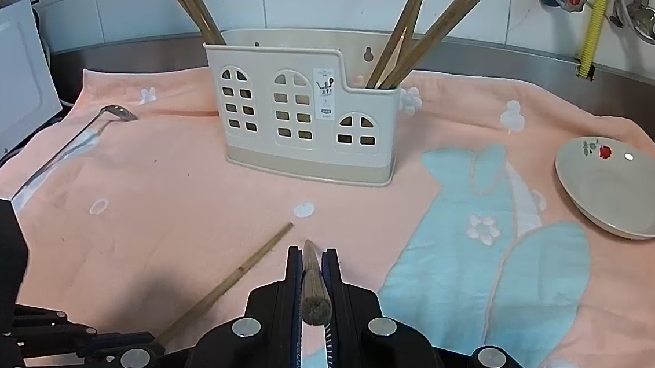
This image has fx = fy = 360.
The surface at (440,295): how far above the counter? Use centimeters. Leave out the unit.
0
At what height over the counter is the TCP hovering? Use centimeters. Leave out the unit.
13
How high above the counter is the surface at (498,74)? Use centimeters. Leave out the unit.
8
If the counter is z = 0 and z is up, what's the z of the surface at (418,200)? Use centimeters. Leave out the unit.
0
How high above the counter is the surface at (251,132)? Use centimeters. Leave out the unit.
4
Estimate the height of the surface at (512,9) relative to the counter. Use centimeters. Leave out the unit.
17
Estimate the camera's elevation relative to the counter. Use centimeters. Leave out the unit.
23
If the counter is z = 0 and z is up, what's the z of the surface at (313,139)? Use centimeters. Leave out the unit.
5
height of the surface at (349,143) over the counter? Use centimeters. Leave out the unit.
5
